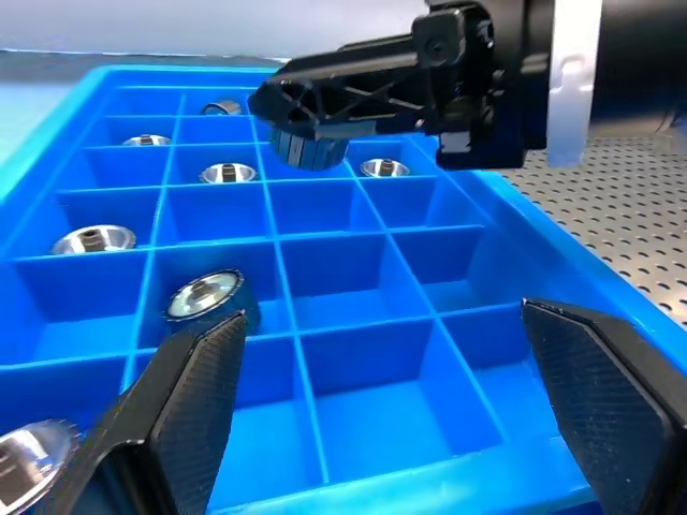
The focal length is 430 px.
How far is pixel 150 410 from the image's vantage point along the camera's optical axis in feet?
0.21

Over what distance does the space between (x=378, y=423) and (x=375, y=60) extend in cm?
12.8

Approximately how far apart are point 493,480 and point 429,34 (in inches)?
4.63

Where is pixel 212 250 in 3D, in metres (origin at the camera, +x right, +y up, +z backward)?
(-0.056, 0.004, -0.181)

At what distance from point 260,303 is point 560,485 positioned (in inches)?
5.62

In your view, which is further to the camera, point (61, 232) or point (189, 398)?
point (61, 232)

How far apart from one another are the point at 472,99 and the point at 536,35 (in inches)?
0.93

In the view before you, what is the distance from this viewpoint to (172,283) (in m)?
0.18

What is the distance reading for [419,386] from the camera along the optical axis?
0.17 m

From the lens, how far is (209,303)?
16.7 centimetres

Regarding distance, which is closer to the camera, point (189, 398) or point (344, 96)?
point (189, 398)

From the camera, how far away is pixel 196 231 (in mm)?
230

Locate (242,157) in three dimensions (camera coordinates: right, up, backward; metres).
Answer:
(-0.063, 0.064, -0.261)

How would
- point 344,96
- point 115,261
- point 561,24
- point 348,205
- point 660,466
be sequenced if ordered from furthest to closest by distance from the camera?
point 348,205 > point 115,261 > point 344,96 > point 561,24 > point 660,466

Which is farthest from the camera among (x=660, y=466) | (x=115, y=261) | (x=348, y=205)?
(x=348, y=205)

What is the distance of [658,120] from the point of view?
11.9 cm

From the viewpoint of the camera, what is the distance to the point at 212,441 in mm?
81

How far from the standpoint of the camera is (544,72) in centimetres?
11.7

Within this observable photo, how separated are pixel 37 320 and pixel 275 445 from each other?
0.369 ft

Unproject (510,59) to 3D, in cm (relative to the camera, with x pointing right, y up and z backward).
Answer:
(4.7, 5.7, -11.9)

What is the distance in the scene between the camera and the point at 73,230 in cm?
20.7

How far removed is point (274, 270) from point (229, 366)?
10.4 centimetres

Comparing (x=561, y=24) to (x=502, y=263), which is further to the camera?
(x=502, y=263)
